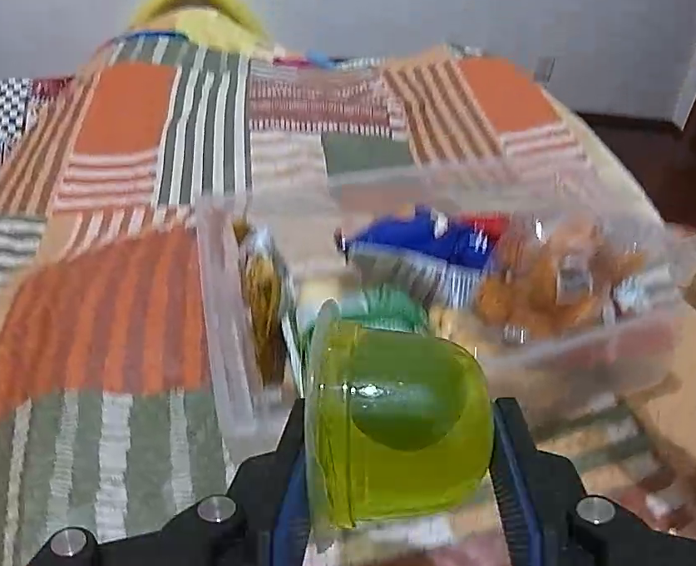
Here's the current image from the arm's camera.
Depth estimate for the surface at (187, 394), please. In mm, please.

Roughly 268 millimeters.

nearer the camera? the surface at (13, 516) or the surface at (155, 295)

The surface at (13, 516) is closer to the camera.

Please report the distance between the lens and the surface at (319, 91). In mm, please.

Estimated at 656 millimeters.

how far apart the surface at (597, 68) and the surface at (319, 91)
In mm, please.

Close to 1643 millimeters.

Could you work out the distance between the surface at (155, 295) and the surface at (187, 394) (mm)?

Around 83 millimeters.

